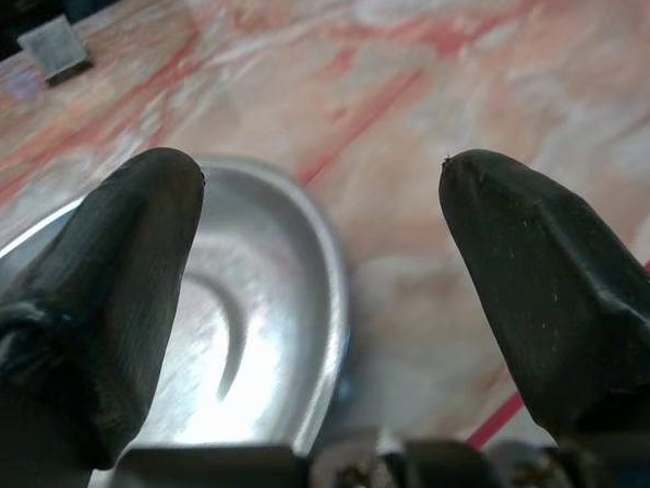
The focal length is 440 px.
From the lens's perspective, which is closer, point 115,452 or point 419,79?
point 115,452

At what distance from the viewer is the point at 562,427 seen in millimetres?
64

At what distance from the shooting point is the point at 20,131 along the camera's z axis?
38.8cm

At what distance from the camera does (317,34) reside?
0.339m

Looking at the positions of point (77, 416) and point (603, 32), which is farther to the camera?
point (603, 32)

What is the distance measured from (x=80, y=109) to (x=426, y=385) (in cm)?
39.0

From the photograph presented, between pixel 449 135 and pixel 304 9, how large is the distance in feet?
0.896

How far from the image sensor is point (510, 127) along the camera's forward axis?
0.621 ft

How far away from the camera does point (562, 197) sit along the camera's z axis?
68 millimetres

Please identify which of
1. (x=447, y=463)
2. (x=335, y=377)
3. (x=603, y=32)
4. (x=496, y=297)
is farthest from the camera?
(x=603, y=32)

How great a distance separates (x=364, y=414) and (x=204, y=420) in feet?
0.183

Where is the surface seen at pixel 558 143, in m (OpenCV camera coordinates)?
(0.093, -0.040, 0.174)

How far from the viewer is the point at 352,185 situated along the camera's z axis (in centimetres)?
19.1

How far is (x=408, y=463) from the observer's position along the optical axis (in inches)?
1.96

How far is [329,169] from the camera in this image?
204mm

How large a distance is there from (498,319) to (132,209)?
6.4cm

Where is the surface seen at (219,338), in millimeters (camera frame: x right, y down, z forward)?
(-39, 35, 162)
